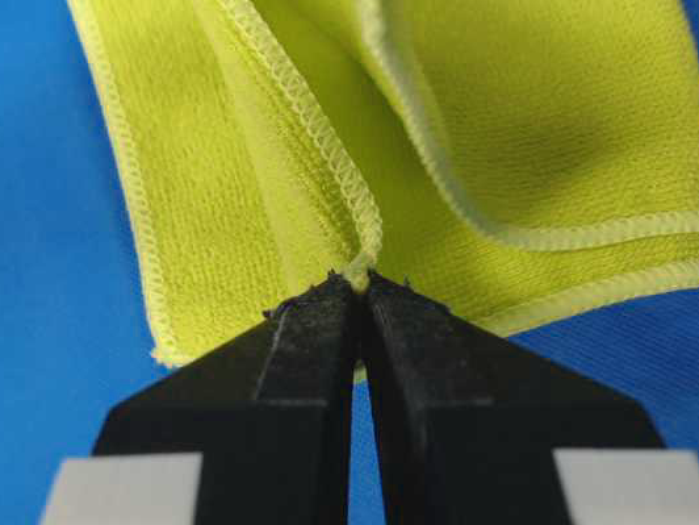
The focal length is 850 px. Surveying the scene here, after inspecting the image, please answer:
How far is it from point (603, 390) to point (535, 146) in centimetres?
11.0

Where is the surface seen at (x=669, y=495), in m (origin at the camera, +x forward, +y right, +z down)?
(0.076, 0.029, 0.021)

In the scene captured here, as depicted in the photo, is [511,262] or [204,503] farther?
[511,262]

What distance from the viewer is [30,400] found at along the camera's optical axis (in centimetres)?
24.2

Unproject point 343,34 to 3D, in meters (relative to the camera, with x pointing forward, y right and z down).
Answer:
(0.194, -0.001, -0.052)

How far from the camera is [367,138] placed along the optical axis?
195 millimetres

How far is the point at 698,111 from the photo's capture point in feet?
0.64

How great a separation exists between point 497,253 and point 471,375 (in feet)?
0.32

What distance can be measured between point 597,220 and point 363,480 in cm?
9.3

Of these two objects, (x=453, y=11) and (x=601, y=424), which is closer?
(x=601, y=424)

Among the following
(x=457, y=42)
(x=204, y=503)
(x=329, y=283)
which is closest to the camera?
(x=204, y=503)

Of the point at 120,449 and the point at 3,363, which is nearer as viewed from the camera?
the point at 120,449

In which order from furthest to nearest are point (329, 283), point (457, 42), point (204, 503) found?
point (457, 42), point (329, 283), point (204, 503)

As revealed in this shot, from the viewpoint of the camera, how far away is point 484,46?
20.3cm

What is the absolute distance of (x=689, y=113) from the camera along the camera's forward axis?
19.3 cm

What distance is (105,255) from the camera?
0.24 metres

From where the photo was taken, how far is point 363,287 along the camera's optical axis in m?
0.14

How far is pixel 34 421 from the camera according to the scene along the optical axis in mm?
241

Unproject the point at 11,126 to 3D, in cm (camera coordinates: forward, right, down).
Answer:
(25.1, -10.0, -4.0)

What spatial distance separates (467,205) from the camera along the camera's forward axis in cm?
19.0

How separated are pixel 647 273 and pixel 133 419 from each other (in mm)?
134

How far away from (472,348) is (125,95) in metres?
0.13

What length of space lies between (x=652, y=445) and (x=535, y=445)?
0.01 m
